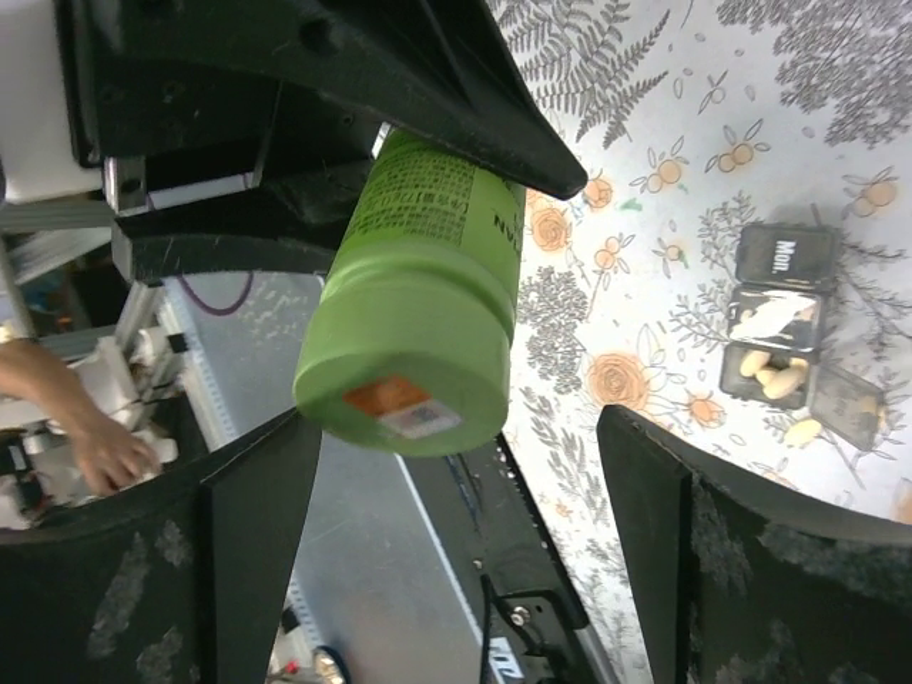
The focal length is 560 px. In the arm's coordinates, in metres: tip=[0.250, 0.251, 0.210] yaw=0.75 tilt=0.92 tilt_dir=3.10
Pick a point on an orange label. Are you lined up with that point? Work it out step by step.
Orange label: pixel (391, 395)
Spot straight below the gripper: (455, 420)
Gap right in the picture ≈ 0.005 m, ignoring height (the point only appears left of the landing spot because of the viewpoint)
Gap up in the picture ≈ 0.016 m
Picture right, in the arm's axes = (cos(yaw), sin(yaw)) = (cos(0.75), sin(0.75)) = (0.732, 0.682)
Picture up, in the arm's axes = (-sin(yaw), cos(yaw)) = (-0.682, 0.732)
Move = gap right × picture right + gap up × picture up = 0.005 × (0.732, 0.682) + 0.016 × (-0.682, 0.732) = (-0.007, 0.015) m
Target = tip + move = (0.250, 0.251) + (-0.007, 0.015) = (0.243, 0.266) m
Distance to move = √((-0.007)² + 0.015²) = 0.017 m
Lined up (within 0.02 m)? 0.017 < 0.02, so yes
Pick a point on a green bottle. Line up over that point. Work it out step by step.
Green bottle: pixel (403, 364)
Spot straight below the gripper: (455, 420)
Gap right in the picture ≈ 0.013 m, ignoring height (the point only appears left of the landing spot because of the viewpoint)
Gap up in the picture ≈ 0.025 m
Picture right, in the arm's axes = (cos(yaw), sin(yaw)) = (cos(0.75), sin(0.75)) = (0.732, 0.682)
Picture up, in the arm's axes = (-sin(yaw), cos(yaw)) = (-0.682, 0.732)
Move = gap right × picture right + gap up × picture up = 0.013 × (0.732, 0.682) + 0.025 × (-0.682, 0.732) = (-0.008, 0.027) m
Target = tip + move = (0.250, 0.251) + (-0.008, 0.027) = (0.242, 0.278) m
Distance to move = √((-0.008)² + 0.027²) = 0.028 m
Lined up before the move (within 0.02 m)? 0.028 ≥ 0.02, so no
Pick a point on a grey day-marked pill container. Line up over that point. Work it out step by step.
Grey day-marked pill container: pixel (780, 255)
Spot straight below the gripper: (455, 420)
Gap right in the picture ≈ 0.031 m
Gap up in the picture ≈ 0.031 m
Picture right, in the arm's axes = (cos(yaw), sin(yaw)) = (cos(0.75), sin(0.75)) = (0.732, 0.682)
Picture up, in the arm's axes = (-sin(yaw), cos(yaw)) = (-0.682, 0.732)
Move = gap right × picture right + gap up × picture up = 0.031 × (0.732, 0.682) + 0.031 × (-0.682, 0.732) = (0.002, 0.044) m
Target = tip + move = (0.250, 0.251) + (0.002, 0.044) = (0.252, 0.295) m
Distance to move = √(0.002² + 0.044²) = 0.044 m
Lined up before the move (within 0.02 m)? 0.044 ≥ 0.02, so no
